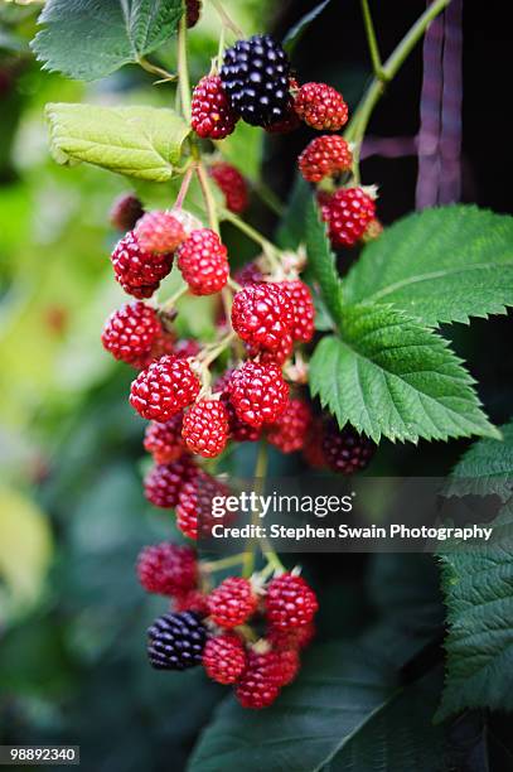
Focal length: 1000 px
I want the depth gap: how far behind the green leaf at (x=396, y=380) is point (x=153, y=580) (metres)?
0.041 m.
How far away from the viewer does the red berry at (x=198, y=505) sit (metres)?
0.267 m.
whats closer to the camera point (x=455, y=217) or point (x=144, y=153)
Point (x=144, y=153).
Depth to the cluster of berries at (x=228, y=623), please. (in metres)
0.261 m.
Estimate the distance between the camera and the black ripe blackberry at (x=257, y=80). (in metres)
0.235 m.
what is distance of point (x=103, y=8) to the camera
(in metres)
0.266 m.
